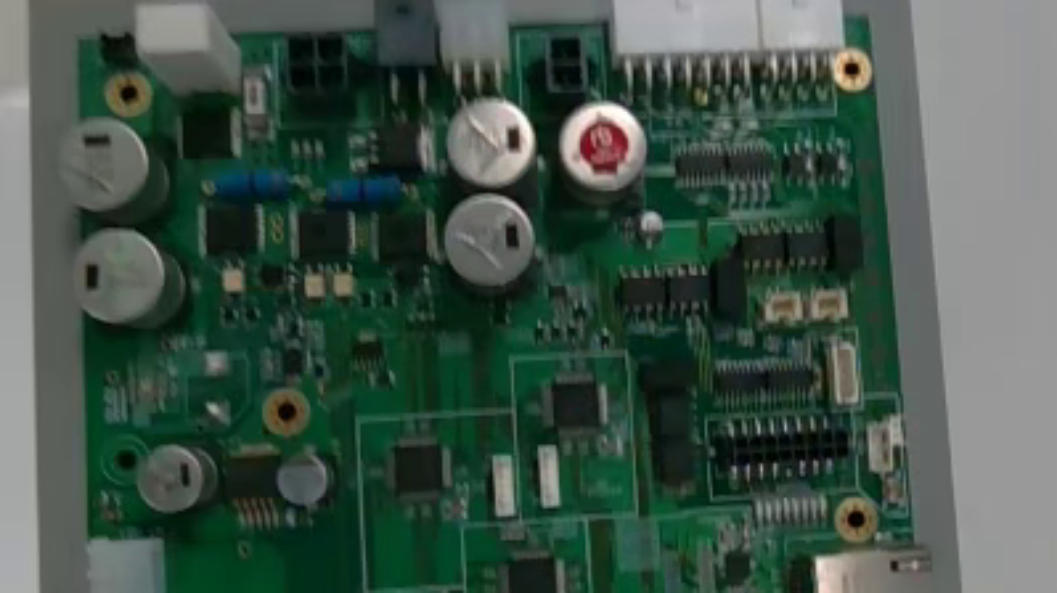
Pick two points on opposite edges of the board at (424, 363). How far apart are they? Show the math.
Physical span ~ 17.1 cm
Edges: (85, 375), (896, 347)
Apparent span = sqrt((896 - 85)**2 + (375 - 347)**2) = 811 px
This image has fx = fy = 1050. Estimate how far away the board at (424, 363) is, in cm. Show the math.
Distance = focal length * physical span / apparent span = 1050 * 17.1 / 811 = 22.1 cm
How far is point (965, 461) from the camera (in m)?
0.375
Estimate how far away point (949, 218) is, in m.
0.385
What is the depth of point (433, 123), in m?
0.219
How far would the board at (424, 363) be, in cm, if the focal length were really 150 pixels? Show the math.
Distance = focal length * physical span / apparent span = 150 * 17.1 / 811 = 3.2 cm
